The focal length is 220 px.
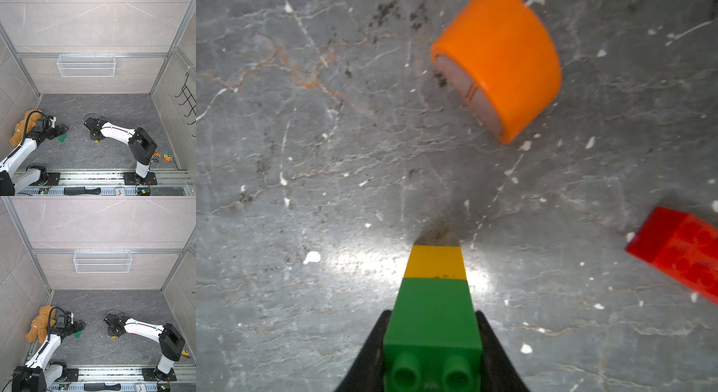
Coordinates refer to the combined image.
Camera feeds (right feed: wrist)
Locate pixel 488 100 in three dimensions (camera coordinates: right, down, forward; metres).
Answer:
(0.013, -0.040, 0.099)

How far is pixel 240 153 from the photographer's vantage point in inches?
4.83

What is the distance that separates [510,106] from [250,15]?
15.1 cm

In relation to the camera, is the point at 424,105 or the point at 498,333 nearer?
the point at 424,105

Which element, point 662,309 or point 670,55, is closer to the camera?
point 670,55

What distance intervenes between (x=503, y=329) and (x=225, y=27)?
0.243 m

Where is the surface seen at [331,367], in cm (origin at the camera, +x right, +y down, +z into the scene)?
(-9.3, 11.7, 15.1)

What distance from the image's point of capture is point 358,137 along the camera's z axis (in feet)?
0.415

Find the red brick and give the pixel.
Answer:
(701, 261)

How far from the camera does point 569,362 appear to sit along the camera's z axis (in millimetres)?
162

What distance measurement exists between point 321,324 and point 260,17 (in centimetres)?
18.2

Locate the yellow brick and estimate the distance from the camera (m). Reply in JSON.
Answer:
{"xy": [434, 261], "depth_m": 0.122}

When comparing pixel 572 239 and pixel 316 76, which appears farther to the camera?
pixel 572 239

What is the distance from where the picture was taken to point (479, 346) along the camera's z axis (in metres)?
0.073

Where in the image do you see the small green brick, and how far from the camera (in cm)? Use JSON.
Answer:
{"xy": [431, 305], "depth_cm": 8.9}

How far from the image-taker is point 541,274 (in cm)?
14.9

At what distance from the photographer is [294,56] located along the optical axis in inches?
4.59

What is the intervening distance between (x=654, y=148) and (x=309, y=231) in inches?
8.48

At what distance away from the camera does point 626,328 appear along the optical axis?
16.0 centimetres

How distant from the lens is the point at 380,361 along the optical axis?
0.071 metres
